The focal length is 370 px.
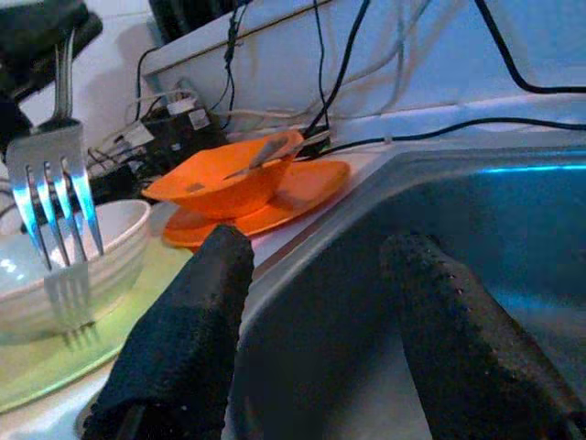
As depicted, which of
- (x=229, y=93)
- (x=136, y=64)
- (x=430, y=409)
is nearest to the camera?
(x=430, y=409)

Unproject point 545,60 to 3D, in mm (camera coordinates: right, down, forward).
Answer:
(251, -150, 363)

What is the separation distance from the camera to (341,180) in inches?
16.04

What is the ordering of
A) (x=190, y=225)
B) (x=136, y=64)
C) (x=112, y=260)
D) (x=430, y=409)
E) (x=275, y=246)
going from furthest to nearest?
1. (x=136, y=64)
2. (x=190, y=225)
3. (x=275, y=246)
4. (x=112, y=260)
5. (x=430, y=409)

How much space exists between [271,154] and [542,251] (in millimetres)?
290

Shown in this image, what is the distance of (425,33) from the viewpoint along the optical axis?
1.375 feet

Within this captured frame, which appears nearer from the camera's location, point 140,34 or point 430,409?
point 430,409

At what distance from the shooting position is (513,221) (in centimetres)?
37.1

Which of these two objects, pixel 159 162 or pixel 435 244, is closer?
pixel 435 244

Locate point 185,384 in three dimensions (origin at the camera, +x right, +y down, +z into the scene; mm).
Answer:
(-17, 27, 57)

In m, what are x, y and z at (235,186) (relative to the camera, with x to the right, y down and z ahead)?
(-0.058, -0.025, 0.364)

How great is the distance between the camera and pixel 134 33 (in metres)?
0.823

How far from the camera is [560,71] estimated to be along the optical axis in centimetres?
36.0

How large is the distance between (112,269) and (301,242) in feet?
0.520

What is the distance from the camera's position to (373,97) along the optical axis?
0.514 meters

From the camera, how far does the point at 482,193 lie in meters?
0.375

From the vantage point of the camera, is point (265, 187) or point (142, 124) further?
point (142, 124)

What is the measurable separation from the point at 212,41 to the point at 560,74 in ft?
1.716

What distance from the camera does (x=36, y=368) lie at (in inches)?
10.52

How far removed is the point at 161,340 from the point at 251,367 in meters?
0.201

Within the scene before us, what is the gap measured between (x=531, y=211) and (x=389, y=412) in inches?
9.52

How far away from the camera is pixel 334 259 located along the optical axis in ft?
1.082

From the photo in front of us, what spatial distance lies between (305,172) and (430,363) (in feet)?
1.306
